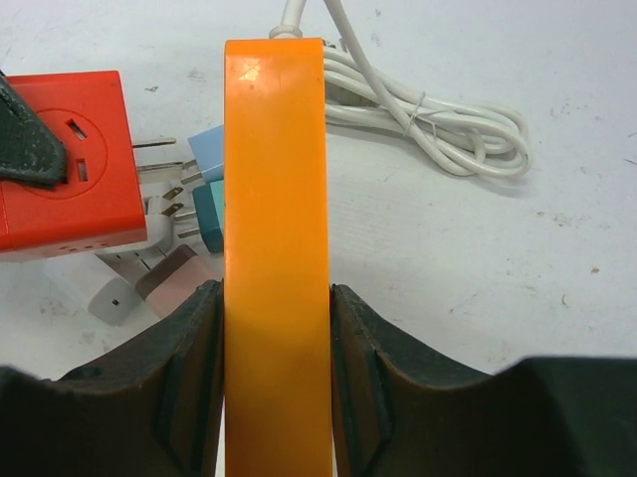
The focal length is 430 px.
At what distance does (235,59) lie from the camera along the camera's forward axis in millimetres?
129

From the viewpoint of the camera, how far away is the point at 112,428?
4.9 cm

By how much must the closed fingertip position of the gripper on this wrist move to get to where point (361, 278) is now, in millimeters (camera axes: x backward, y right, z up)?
(-125, 42, -7)

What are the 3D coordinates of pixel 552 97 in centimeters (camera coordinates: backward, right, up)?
(-33.4, 17.4, 10.5)

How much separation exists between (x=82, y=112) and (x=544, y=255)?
0.265 metres

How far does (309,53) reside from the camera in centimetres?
13.2

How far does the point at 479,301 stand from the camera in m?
0.266

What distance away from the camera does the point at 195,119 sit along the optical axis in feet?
1.102

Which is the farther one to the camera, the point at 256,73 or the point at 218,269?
the point at 218,269

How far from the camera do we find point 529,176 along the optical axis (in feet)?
0.997

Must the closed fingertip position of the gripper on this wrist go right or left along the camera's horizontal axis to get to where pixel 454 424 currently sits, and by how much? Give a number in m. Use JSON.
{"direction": "right", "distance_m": 0.030}

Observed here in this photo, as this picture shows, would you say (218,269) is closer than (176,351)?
No

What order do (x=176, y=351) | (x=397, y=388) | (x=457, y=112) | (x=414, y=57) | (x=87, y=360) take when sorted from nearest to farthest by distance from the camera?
(x=397, y=388), (x=176, y=351), (x=87, y=360), (x=457, y=112), (x=414, y=57)

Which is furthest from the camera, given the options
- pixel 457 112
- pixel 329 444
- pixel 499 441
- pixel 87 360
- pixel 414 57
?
pixel 414 57

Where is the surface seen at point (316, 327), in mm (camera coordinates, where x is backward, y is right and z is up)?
(-122, -1, -25)

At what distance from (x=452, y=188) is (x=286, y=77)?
199mm

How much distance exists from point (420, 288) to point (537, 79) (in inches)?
7.84

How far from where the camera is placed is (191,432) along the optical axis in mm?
89

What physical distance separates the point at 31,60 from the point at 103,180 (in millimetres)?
335

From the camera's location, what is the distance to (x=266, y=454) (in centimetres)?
11.8

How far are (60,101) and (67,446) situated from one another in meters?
0.132

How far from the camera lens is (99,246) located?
157 millimetres

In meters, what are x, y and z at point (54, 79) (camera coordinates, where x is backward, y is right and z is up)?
(-0.139, -0.090, 0.054)

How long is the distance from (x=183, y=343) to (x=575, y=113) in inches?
13.36

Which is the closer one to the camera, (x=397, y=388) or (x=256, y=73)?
(x=397, y=388)

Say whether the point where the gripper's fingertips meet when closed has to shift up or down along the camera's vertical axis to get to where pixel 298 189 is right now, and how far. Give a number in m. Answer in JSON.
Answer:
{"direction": "up", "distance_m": 0.032}

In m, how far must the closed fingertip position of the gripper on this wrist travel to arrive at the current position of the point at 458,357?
0.148
